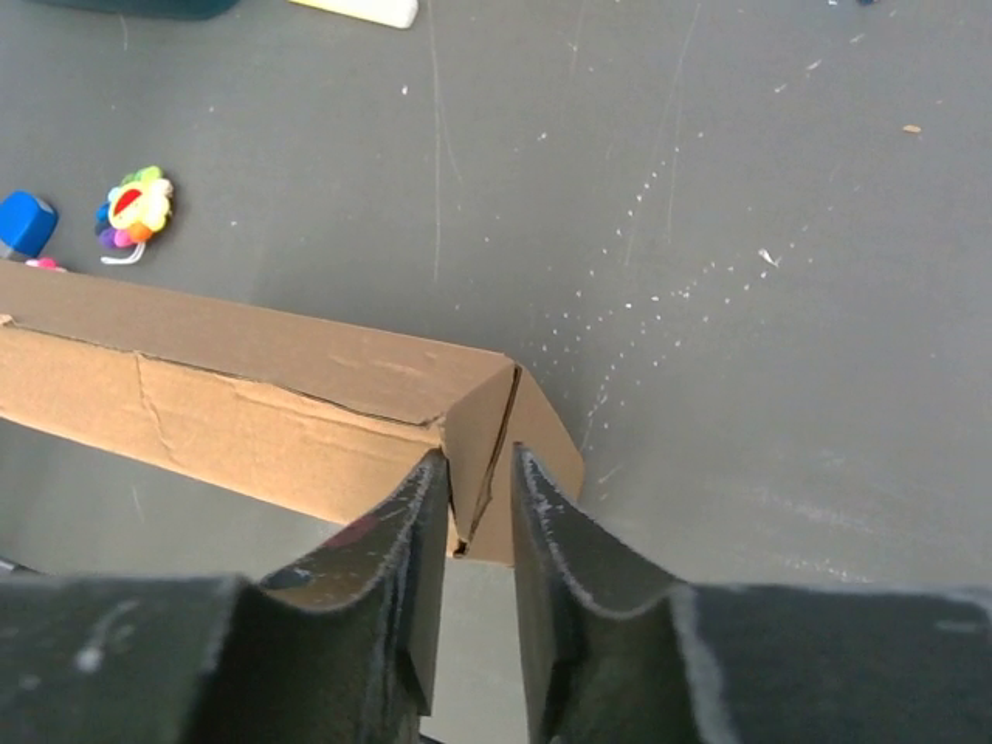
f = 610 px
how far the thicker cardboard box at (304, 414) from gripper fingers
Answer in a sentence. The gap from the gripper tips to the thicker cardboard box at (304, 414) is around 5.5 cm.
